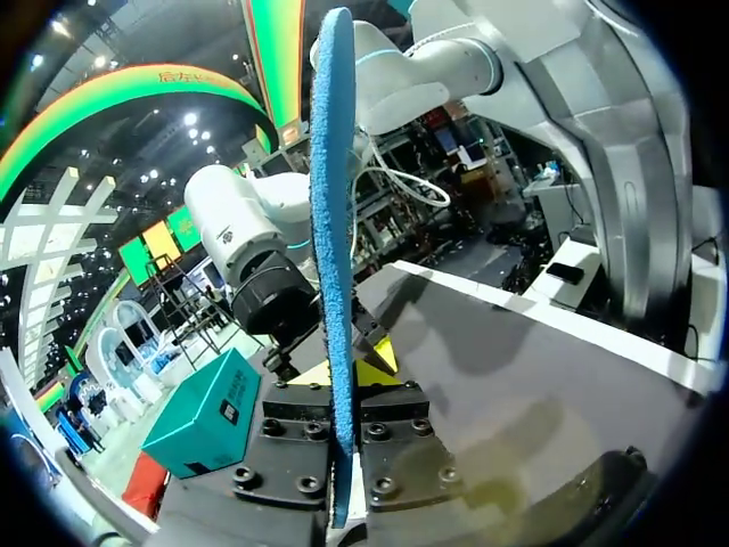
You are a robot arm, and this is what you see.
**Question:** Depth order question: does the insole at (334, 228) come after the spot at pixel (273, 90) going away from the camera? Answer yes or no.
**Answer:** No

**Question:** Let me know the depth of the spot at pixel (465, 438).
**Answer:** Roughly 0.22 meters.

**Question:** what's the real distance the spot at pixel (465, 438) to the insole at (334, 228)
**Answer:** About 0.30 meters.

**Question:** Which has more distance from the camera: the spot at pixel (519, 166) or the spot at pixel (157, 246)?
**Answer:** I think the spot at pixel (157, 246).

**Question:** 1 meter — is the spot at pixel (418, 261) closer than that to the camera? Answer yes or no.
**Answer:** No

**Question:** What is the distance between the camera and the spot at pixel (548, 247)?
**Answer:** Its depth is about 1.40 meters.

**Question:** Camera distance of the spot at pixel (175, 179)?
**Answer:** Roughly 4.79 meters from the viewpoint.

